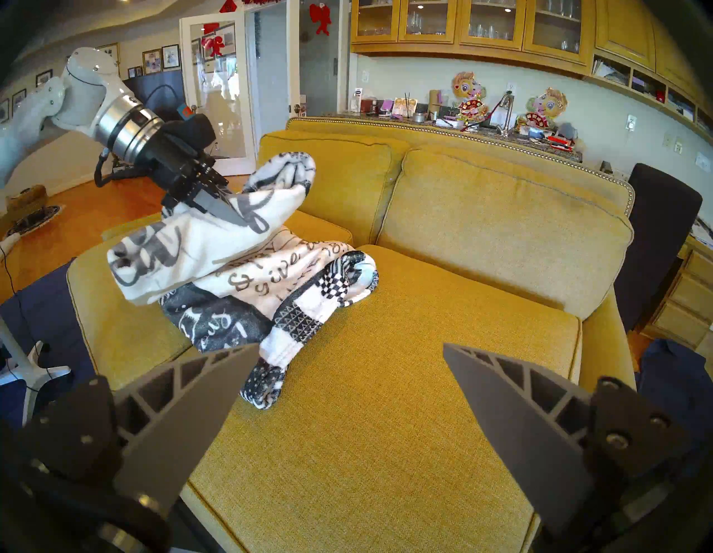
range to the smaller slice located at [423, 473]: can't see any smaller slice
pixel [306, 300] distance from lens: 42.6 cm
